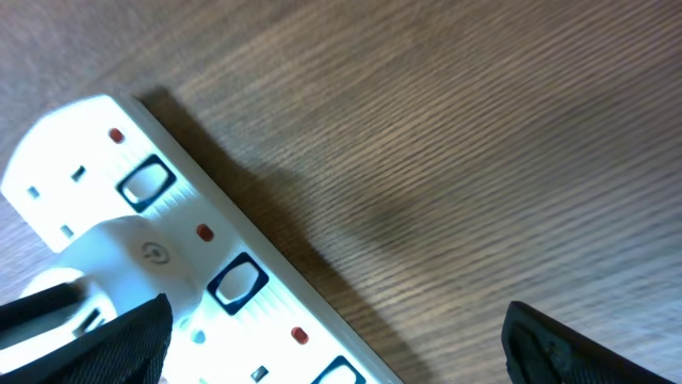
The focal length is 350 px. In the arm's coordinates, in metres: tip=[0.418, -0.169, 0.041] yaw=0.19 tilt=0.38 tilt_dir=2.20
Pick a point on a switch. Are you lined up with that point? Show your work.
Switch: at (238, 283)
Where the gripper would land: (358, 263)
Error right in the picture ≈ -0.045 m
Error up in the picture ≈ -0.005 m
Picture right, in the arm's axes = (cos(yaw), sin(yaw)) = (cos(0.19), sin(0.19)) = (0.982, 0.189)
Picture up, in the arm's axes = (-sin(yaw), cos(yaw)) = (-0.189, 0.982)
Move = error right × picture right + error up × picture up = -0.045 × (0.982, 0.189) + (-0.005) × (-0.189, 0.982) = (-0.043, -0.013) m
Goal = tip + move = (0.418, -0.169) + (-0.043, -0.013) = (0.375, -0.182) m
Distance to move = √((-0.043)² + (-0.013)²) = 0.045 m
Lined up (within 0.02 m)? 0.045 ≥ 0.02, so no
